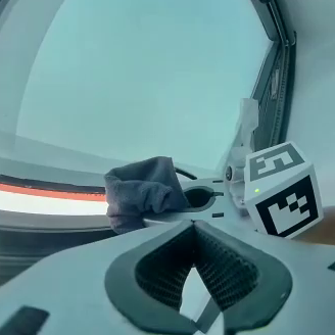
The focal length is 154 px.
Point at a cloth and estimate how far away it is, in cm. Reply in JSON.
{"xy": [142, 189], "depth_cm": 16.0}
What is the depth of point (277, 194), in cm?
10.9
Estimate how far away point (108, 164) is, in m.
0.314
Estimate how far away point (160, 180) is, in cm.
17.2
